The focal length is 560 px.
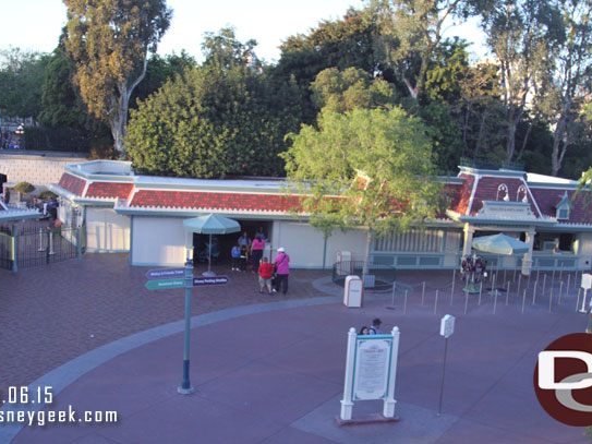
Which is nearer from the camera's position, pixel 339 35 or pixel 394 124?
pixel 394 124

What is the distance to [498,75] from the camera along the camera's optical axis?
127 ft

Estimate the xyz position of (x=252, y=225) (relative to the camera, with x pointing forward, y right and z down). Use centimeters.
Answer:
(2623, -204, 15)

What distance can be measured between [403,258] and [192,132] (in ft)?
42.8

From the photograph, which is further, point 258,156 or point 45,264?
point 258,156

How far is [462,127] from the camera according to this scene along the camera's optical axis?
3913 centimetres

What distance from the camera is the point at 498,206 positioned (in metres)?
22.8

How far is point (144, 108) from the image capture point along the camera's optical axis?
30172mm

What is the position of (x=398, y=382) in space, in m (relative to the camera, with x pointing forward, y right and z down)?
(11.91, 2.19, 3.42)

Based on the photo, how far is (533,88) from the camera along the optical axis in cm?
3954

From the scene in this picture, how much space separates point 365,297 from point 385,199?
3.52 metres

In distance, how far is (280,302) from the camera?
58.3 feet

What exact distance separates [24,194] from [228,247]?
17009mm

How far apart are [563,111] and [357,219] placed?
25666 millimetres

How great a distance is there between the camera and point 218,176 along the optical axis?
30427mm

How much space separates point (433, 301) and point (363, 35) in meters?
27.0

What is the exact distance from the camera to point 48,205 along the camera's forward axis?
3154 cm

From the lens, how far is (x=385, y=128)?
18.9 m

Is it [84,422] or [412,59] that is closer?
[84,422]

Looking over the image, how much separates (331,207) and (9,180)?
29.6 metres

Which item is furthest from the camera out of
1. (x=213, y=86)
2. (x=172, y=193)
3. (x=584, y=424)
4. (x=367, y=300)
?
(x=213, y=86)

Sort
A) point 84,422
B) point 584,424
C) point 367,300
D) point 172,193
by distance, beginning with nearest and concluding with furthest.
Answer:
point 584,424 < point 84,422 < point 367,300 < point 172,193

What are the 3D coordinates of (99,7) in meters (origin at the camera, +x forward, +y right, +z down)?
(34.13, -11.88, -13.01)
